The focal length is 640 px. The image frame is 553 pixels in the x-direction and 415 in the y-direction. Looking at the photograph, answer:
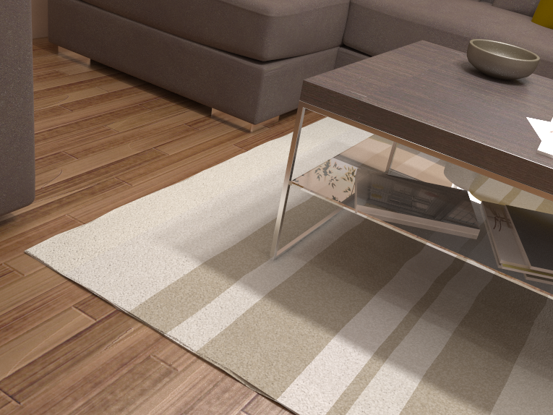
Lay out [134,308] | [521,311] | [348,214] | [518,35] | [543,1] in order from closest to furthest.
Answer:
[134,308]
[521,311]
[348,214]
[518,35]
[543,1]

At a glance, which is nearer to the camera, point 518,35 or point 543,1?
point 518,35

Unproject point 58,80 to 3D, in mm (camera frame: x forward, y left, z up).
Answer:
(2928, 982, 572)

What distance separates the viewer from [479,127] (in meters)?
1.54

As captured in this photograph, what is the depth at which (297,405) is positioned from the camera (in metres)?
1.40

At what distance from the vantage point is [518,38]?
269cm

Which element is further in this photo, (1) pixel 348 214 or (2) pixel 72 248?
(1) pixel 348 214

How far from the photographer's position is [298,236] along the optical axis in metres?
2.03

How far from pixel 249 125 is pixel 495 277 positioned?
1.24 m

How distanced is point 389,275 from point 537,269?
490 mm

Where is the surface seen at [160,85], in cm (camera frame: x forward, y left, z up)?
(292, 52, 55)

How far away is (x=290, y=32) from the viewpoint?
264 centimetres

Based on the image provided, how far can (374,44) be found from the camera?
2977 millimetres

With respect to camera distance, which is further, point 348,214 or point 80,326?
point 348,214

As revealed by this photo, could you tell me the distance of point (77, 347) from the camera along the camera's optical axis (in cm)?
146

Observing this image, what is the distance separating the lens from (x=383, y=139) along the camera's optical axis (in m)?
2.19

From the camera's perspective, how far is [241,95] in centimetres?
269

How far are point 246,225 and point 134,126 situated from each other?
83 centimetres

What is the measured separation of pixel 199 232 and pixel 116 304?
1.42 ft

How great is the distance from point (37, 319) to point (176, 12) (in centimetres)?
163

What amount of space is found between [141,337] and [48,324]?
22 cm

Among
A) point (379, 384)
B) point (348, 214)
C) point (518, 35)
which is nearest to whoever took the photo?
point (379, 384)

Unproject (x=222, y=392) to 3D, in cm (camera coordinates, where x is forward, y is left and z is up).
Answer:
(141, 12, -41)
